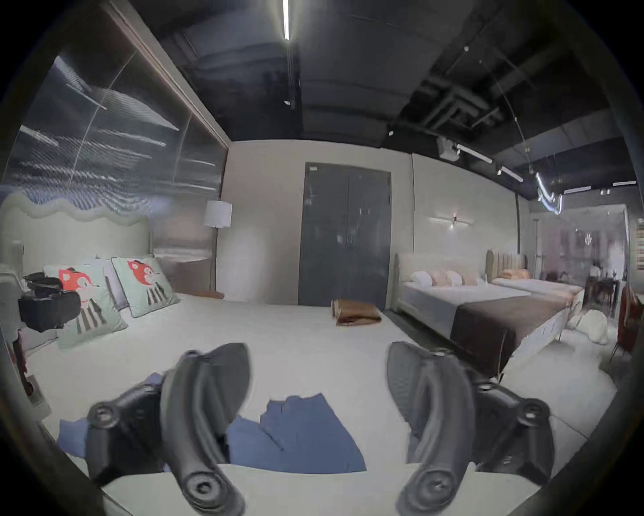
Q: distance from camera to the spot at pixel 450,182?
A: around 2.99 m
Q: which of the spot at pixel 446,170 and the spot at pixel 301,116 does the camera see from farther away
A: the spot at pixel 446,170
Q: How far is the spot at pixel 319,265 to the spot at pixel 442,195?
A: around 2.64 m
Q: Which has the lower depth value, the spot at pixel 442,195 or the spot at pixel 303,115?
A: the spot at pixel 303,115
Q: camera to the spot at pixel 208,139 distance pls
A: around 2.07 m
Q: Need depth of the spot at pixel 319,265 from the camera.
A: around 2.94 m
